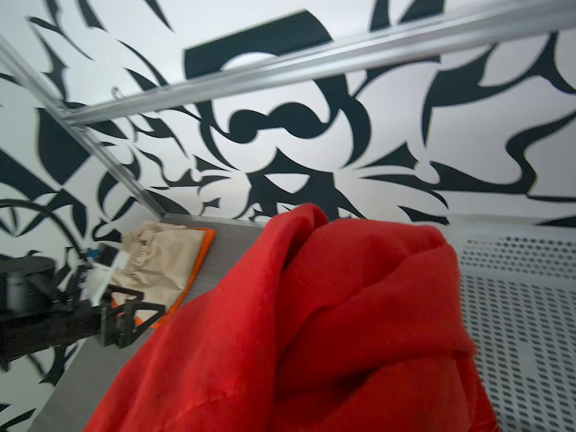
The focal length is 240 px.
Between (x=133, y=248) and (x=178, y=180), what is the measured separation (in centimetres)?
23.7

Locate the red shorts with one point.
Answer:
(310, 318)

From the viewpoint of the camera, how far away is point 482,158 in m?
0.420

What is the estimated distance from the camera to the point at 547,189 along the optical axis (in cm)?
42.7

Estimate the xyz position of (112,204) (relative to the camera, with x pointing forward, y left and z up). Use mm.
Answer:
(782, 602, 36)

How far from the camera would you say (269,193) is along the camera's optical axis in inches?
25.95

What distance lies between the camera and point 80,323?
346mm

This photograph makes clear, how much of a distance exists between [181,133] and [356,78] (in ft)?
1.368

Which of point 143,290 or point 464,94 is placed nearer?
point 464,94

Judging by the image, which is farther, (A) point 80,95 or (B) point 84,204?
(B) point 84,204

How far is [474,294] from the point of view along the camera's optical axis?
48.7 cm

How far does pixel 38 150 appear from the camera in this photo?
0.595 metres

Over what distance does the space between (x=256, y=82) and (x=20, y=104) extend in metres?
0.642

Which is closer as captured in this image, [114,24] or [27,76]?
[114,24]

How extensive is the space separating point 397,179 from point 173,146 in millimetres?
549

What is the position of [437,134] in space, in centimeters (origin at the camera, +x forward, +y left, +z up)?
(40.8, -23.5, 12.2)

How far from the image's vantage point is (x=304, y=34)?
1.159ft

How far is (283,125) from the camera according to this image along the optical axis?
481mm
